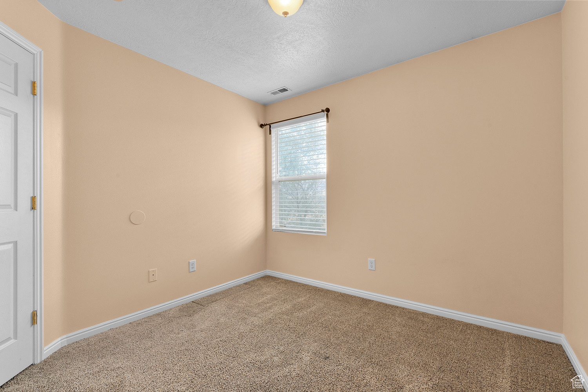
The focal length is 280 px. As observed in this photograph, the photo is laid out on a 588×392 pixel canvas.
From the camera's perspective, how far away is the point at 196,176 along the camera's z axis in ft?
9.75

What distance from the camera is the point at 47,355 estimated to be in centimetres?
185

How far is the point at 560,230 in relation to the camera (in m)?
1.98

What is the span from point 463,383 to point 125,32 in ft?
11.0

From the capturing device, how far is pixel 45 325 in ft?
6.12

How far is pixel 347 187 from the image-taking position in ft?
10.1

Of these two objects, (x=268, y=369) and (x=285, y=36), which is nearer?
(x=268, y=369)

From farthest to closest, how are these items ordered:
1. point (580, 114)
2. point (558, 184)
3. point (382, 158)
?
point (382, 158)
point (558, 184)
point (580, 114)

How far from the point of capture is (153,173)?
2598 millimetres

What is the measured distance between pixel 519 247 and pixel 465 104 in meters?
1.22

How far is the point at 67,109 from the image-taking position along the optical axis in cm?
205

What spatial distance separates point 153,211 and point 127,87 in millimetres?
1115

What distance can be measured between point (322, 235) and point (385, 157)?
3.81 ft

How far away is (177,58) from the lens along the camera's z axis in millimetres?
2590

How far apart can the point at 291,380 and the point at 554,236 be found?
6.84 feet

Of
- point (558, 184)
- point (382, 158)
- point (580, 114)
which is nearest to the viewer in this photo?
point (580, 114)

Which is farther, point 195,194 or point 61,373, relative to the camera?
point 195,194

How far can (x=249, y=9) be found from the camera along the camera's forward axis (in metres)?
1.94

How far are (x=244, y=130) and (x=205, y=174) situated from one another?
85cm

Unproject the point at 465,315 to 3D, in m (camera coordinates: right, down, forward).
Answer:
(1.45, 1.01, 2.35)

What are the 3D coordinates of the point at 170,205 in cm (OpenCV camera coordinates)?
(-121, 9, 273)

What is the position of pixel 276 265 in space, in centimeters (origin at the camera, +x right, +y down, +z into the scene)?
(-24, 94, 376)

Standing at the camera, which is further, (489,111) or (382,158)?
(382,158)
